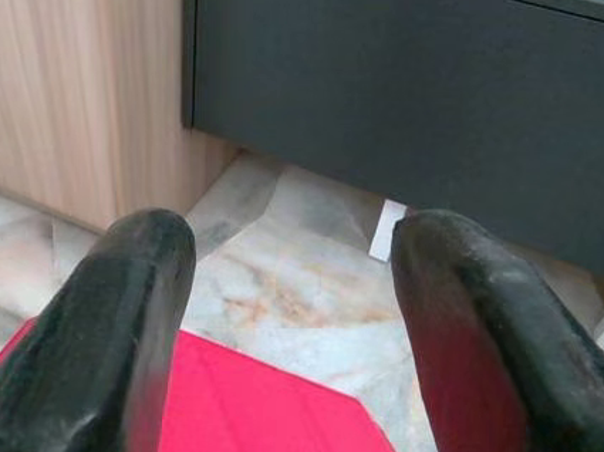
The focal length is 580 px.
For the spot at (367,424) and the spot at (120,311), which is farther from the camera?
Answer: In terms of distance to the camera, between the spot at (367,424) and the spot at (120,311) the larger belongs to the spot at (367,424).
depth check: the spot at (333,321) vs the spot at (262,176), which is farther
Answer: Between the spot at (333,321) and the spot at (262,176), the more distant from the lens is the spot at (262,176).
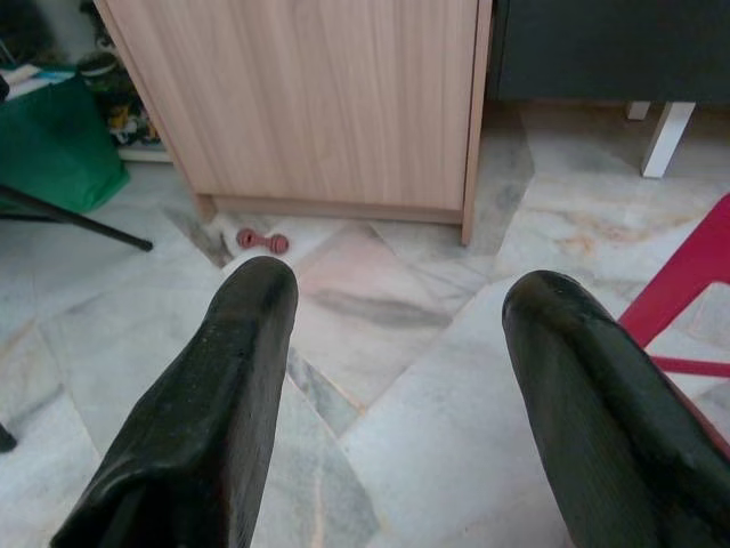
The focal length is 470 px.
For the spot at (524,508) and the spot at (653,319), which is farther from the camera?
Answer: In terms of distance to the camera, between the spot at (524,508) and the spot at (653,319) the larger belongs to the spot at (524,508).
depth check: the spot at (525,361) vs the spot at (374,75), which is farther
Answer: Between the spot at (525,361) and the spot at (374,75), the more distant from the lens is the spot at (374,75).
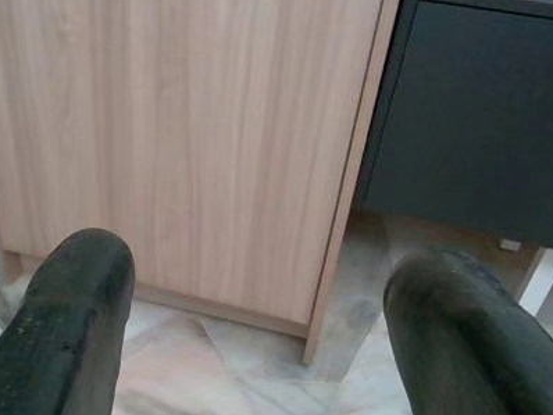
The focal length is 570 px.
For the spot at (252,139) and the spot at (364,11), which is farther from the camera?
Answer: In terms of distance to the camera, between the spot at (252,139) and the spot at (364,11) the larger belongs to the spot at (252,139).
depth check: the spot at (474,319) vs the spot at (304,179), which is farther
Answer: Between the spot at (474,319) and the spot at (304,179), the more distant from the lens is the spot at (304,179).
